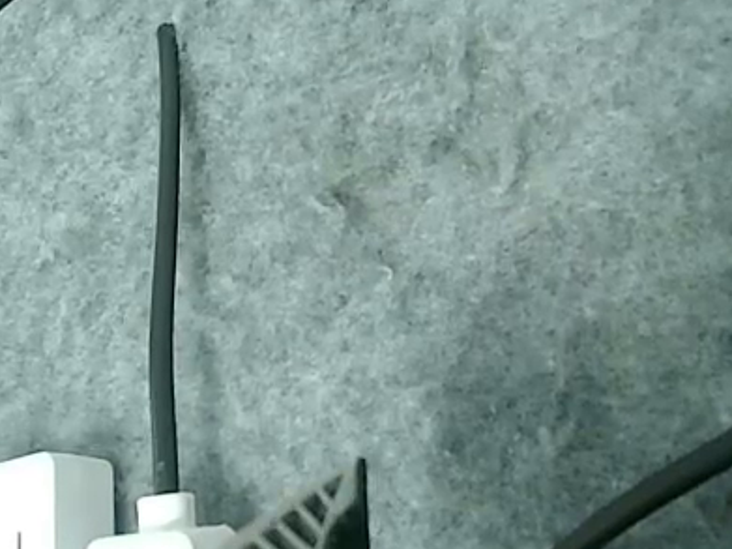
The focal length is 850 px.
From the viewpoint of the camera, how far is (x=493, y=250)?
15.0cm

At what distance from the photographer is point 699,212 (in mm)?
136

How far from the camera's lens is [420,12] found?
169 mm

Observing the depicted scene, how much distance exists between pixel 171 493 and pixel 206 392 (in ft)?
0.078

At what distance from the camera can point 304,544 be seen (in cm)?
10.2

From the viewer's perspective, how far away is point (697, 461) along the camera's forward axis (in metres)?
0.124

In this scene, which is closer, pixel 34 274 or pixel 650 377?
pixel 650 377

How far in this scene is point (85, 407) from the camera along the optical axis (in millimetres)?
184

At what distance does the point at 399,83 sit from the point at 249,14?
0.139ft

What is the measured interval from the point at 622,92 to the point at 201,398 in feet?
0.323

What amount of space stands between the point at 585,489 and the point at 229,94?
111 mm

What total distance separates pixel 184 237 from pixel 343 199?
3.8cm

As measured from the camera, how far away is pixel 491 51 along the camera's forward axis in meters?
0.160

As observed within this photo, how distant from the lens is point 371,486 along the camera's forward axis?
0.150m

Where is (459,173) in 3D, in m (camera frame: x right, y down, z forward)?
(0.017, -0.019, 0.157)

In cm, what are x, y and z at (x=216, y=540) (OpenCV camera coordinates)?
(-2.6, 4.6, 14.8)

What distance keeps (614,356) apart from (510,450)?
0.077ft

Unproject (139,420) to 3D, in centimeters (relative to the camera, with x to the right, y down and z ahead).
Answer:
(-4.6, 3.0, 17.7)

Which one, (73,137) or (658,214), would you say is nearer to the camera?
(658,214)

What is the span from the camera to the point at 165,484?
0.158 metres
